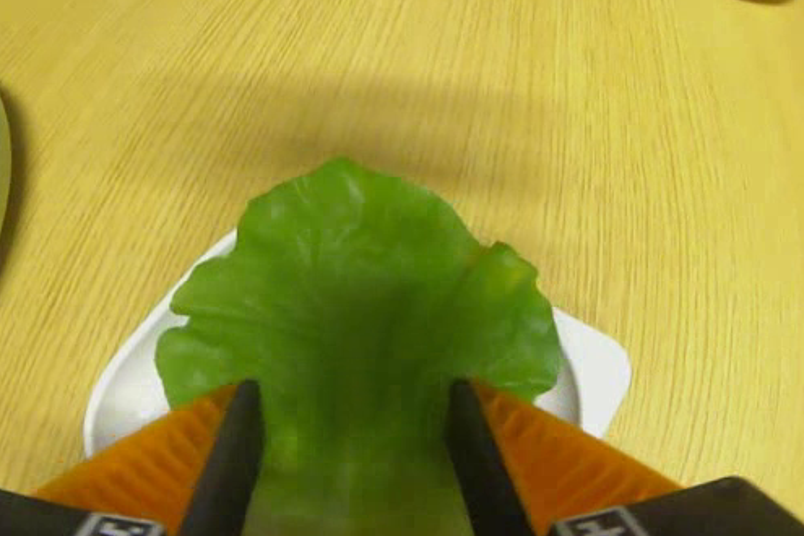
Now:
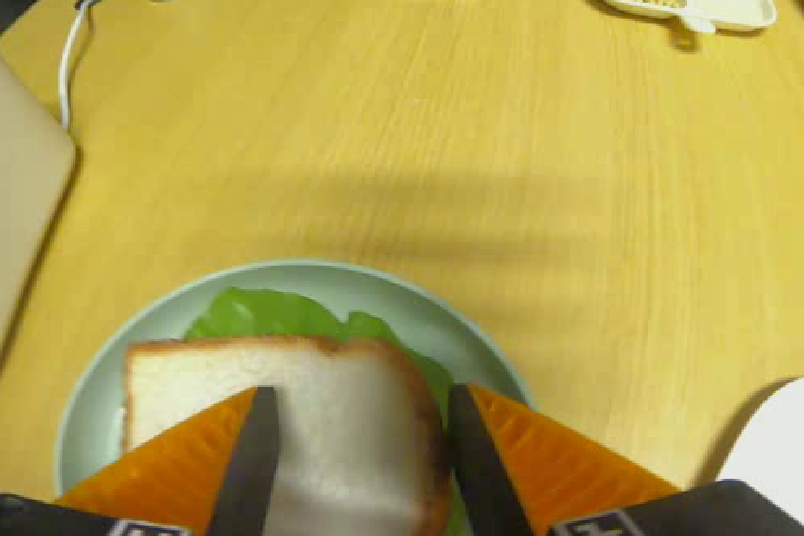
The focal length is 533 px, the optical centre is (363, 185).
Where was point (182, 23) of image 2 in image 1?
out of view
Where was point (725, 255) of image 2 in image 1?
[280, 75]
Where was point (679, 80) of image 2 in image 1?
out of view
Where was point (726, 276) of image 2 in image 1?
[269, 93]
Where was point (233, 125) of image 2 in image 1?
out of view
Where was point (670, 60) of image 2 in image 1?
out of view
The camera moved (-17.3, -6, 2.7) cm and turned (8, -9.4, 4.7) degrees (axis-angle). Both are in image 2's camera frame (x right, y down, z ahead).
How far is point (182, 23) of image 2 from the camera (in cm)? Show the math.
In image 1: out of view, so can't triangulate
Depth: about 45.3 cm
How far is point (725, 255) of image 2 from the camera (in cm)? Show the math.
In image 1: (280, 75)
Lens distortion: too large to triangulate
Depth: about 21.0 cm
